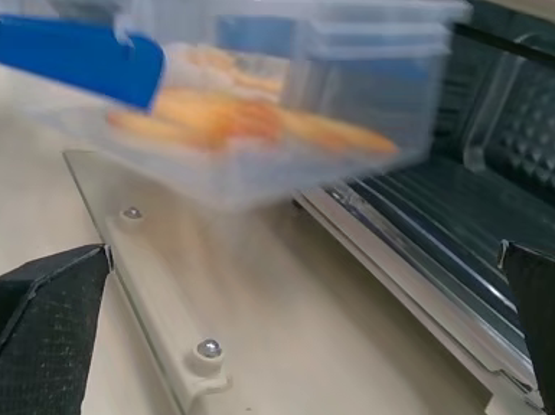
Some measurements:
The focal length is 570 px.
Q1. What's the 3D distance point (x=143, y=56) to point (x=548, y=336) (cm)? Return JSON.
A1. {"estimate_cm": 18.0}

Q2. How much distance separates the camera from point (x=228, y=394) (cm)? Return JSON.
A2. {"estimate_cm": 24.0}

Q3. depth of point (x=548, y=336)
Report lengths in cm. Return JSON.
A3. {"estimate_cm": 8.5}

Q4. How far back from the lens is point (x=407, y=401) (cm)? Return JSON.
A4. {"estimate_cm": 26.7}

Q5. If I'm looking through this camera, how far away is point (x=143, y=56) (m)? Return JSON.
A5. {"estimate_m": 0.219}

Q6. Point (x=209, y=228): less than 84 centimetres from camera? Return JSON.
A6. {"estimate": true}

